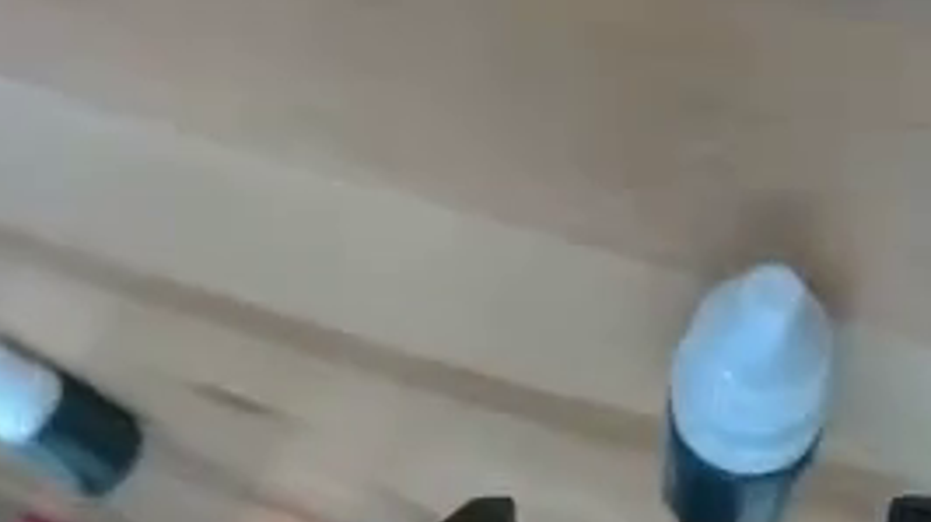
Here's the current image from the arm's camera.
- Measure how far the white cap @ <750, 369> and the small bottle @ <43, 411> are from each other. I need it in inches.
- 7.1 in
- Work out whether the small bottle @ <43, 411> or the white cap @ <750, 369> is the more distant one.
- The small bottle
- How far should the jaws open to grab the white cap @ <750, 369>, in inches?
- 0.6 in
